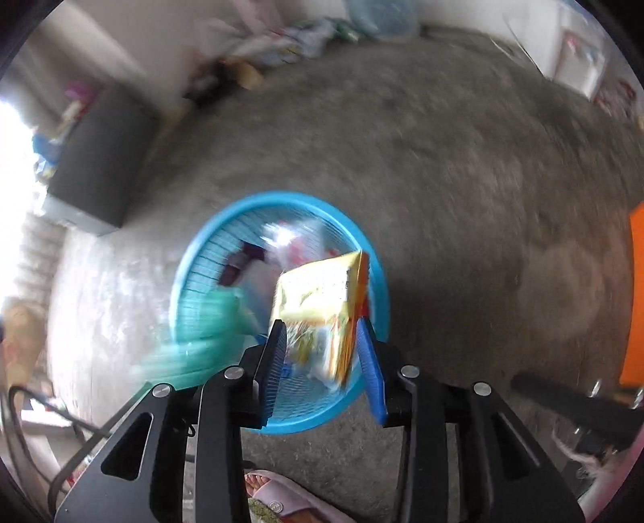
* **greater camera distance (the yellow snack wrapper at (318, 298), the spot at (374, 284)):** The spot at (374, 284)
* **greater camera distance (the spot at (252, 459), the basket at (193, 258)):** The spot at (252, 459)
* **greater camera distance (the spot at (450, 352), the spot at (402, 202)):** The spot at (402, 202)
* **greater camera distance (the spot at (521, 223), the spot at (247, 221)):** The spot at (521, 223)
